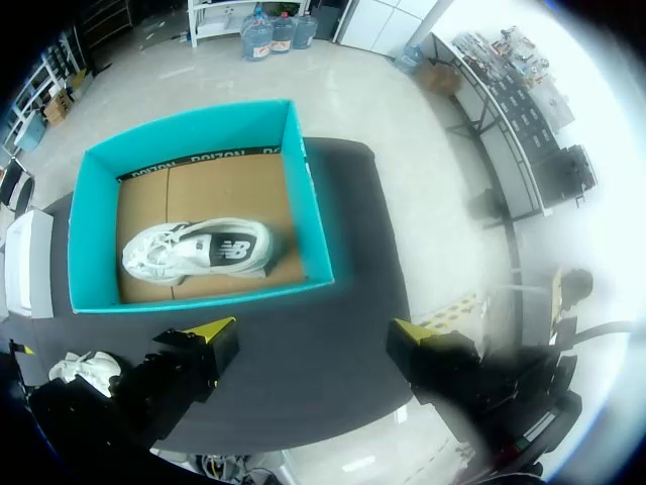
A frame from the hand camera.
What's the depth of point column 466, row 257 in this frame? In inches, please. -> The distance between the lens and point column 466, row 257 is 59.4 inches.
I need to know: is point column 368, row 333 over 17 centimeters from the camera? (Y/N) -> Y.
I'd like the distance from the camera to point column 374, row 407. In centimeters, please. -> The depth of point column 374, row 407 is 37.6 centimeters.
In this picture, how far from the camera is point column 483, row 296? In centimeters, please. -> The distance between the lens and point column 483, row 296 is 150.8 centimeters.
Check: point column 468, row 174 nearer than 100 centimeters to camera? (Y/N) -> N.
